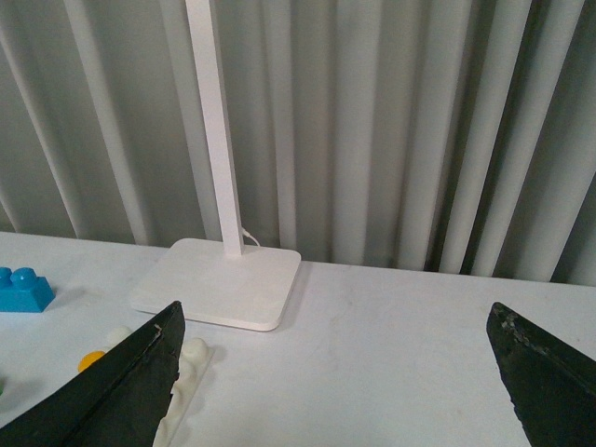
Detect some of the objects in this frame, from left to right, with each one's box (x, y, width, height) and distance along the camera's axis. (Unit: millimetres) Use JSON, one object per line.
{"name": "blue toy block", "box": [0, 267, 55, 46], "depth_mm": 462}
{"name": "white desk lamp", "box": [131, 0, 170, 331], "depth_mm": 510}

